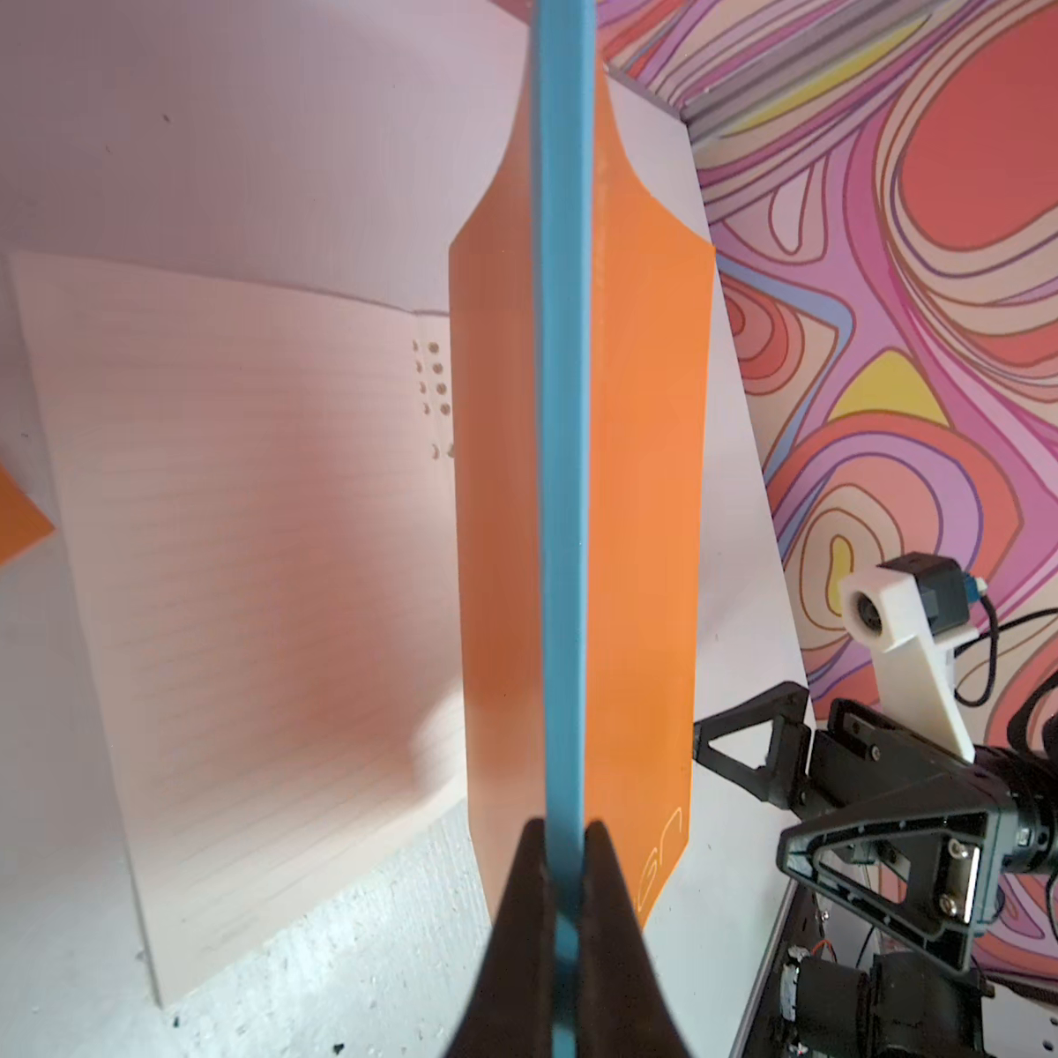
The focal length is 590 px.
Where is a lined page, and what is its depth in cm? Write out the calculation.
Pixel: (250, 460)
Endpoints: (225, 281), (340, 886)
Span in pixels = √((340 − 225)² + (886 − 281)²) = 616 px
Physical span ≈ 21.1 cm
Depth = focal length × physical span / span in pixels = 590 × 21.1 / 616 = 20.2 cm
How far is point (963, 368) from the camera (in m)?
0.59
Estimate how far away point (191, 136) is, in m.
0.21
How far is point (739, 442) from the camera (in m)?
0.61
